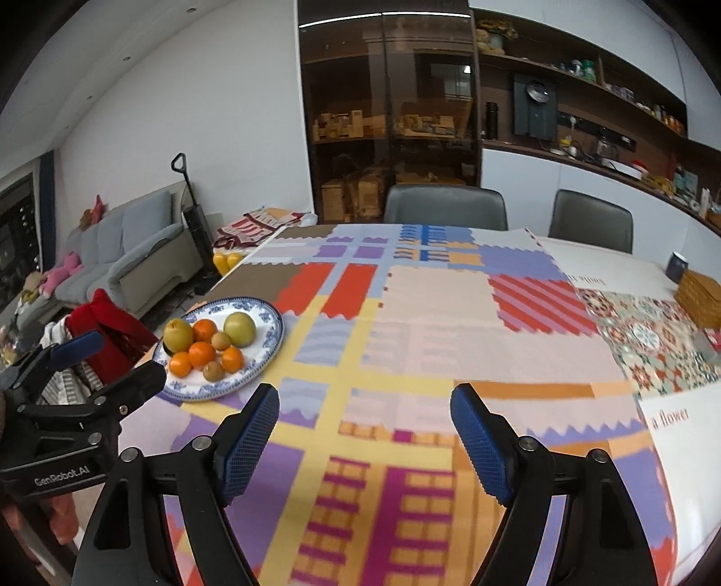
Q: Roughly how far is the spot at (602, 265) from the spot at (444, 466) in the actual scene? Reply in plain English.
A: Somewhere around 0.692 m.
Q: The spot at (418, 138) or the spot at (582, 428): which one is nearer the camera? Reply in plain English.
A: That would be the spot at (582, 428).
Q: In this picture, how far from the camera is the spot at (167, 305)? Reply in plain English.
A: That's 1.834 m.
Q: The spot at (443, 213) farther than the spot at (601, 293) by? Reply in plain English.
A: It's 0.324 m deeper.
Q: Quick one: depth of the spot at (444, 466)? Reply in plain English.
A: 0.221 m from the camera.
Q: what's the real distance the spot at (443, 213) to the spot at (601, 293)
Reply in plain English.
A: 0.490 m
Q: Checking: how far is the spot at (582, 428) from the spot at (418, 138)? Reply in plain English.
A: 1.317 m
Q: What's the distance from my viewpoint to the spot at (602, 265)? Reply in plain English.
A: About 0.532 m.
